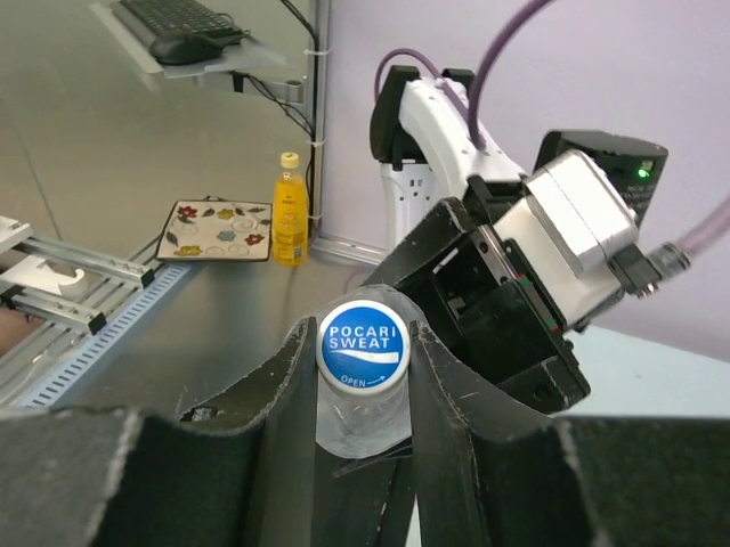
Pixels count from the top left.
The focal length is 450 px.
What's the minimum gripper opening that fits around the small orange bottle?
62 mm or so.

